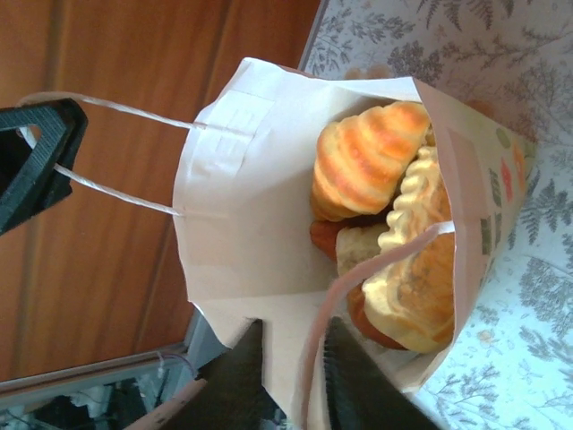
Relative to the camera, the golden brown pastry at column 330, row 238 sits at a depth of 0.328 meters.
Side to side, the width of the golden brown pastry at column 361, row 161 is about 0.069 meters.
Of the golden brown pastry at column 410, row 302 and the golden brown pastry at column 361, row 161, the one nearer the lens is the golden brown pastry at column 410, row 302.
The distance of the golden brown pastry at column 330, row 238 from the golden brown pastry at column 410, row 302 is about 0.125 meters.
